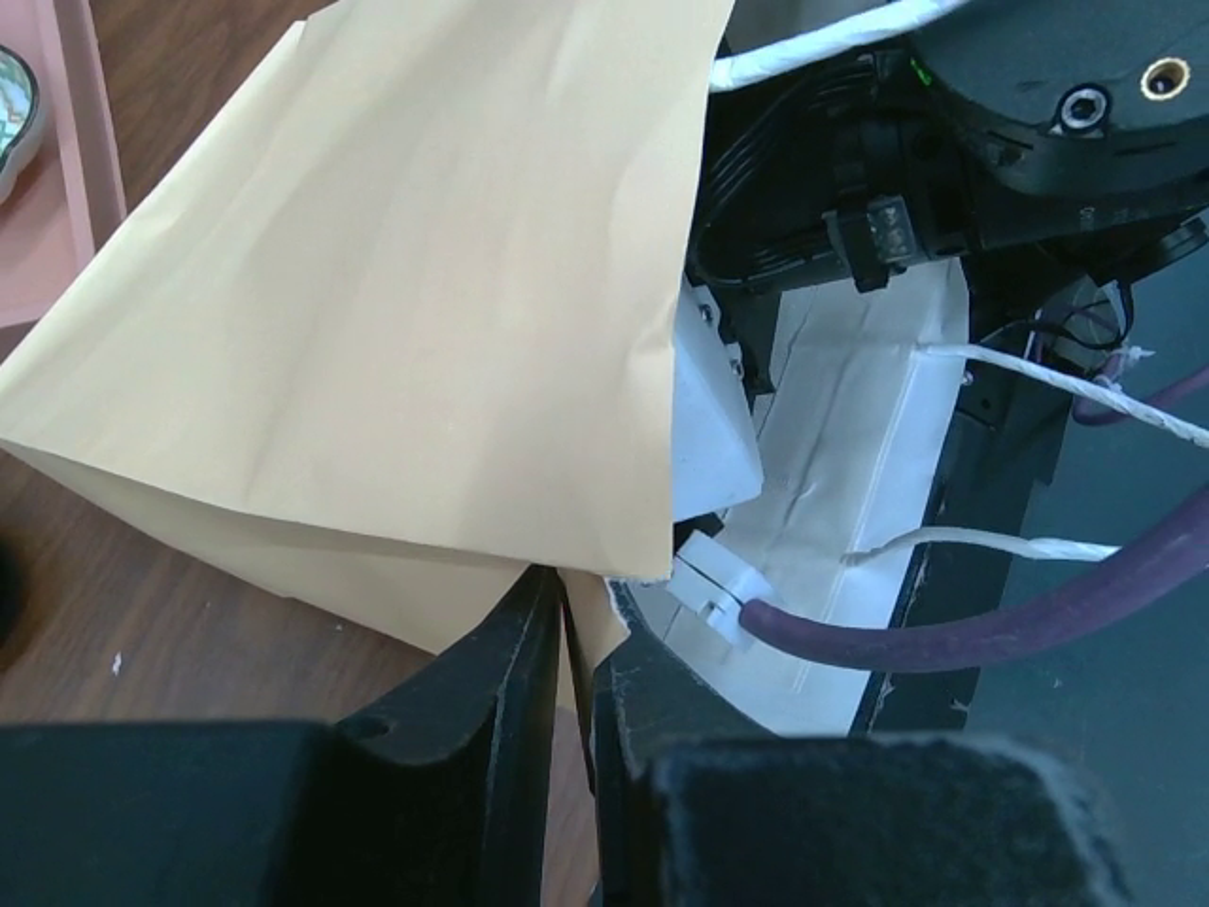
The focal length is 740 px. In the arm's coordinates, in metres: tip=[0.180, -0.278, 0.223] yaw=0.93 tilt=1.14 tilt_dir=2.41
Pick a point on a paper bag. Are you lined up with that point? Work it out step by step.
Paper bag: pixel (359, 367)
Spot straight below the gripper: (505, 636)
Error right in the picture ≈ -0.042 m
Error up in the picture ≈ 0.035 m
Picture right, in the arm's axes = (cos(yaw), sin(yaw)) = (cos(0.93), sin(0.93)) = (0.598, 0.802)
Picture up, in the arm's axes = (-sin(yaw), cos(yaw)) = (-0.802, 0.598)
Move = error right × picture right + error up × picture up = -0.042 × (0.598, 0.802) + 0.035 × (-0.802, 0.598) = (-0.053, -0.013) m
New position = tip + move = (0.180, -0.278) + (-0.053, -0.013) = (0.127, -0.291) m
Distance to move = √((-0.053)² + (-0.013)²) = 0.055 m
Lined up (within 0.02 m)? 0.055 ≥ 0.02, so no
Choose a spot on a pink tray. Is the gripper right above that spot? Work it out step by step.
Pink tray: pixel (65, 208)
Spot straight below the gripper: (505, 636)
Error right in the picture ≈ -0.207 m
Error up in the picture ≈ 0.184 m
Picture right, in the arm's axes = (cos(yaw), sin(yaw)) = (cos(0.93), sin(0.93)) = (0.598, 0.802)
Picture up, in the arm's axes = (-sin(yaw), cos(yaw)) = (-0.802, 0.598)
Move = error right × picture right + error up × picture up = -0.207 × (0.598, 0.802) + 0.184 × (-0.802, 0.598) = (-0.271, -0.056) m
New position = tip + move = (0.180, -0.278) + (-0.271, -0.056) = (-0.091, -0.334) m
Distance to move = √((-0.271)² + (-0.056)²) = 0.277 m
Lined up (within 0.02 m)? 0.277 ≥ 0.02, so no
